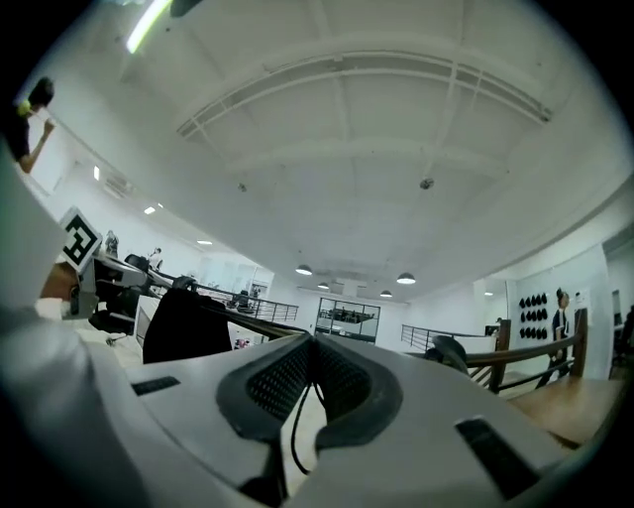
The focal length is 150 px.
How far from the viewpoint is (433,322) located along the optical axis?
12.478 ft

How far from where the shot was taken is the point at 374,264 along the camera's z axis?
4.983 meters

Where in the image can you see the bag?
(182,322)

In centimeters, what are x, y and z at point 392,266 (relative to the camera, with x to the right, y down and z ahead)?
(259.9, 20.5, 481.0)

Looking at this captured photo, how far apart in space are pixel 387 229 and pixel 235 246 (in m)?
3.866

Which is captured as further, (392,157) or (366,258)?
(366,258)

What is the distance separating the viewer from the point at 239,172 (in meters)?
2.715

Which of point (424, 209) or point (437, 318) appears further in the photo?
point (437, 318)

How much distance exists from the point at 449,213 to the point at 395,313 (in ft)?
16.875

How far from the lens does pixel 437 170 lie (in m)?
1.833

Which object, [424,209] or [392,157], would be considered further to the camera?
[424,209]

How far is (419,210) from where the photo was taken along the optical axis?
2.671 m

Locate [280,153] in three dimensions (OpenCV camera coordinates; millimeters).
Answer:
(-644, -1908, 2295)

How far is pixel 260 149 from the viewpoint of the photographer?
223.9 centimetres

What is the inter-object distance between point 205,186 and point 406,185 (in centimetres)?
384.0

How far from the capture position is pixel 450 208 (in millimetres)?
2329

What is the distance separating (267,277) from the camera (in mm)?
5647

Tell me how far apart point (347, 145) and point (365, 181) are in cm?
74.5
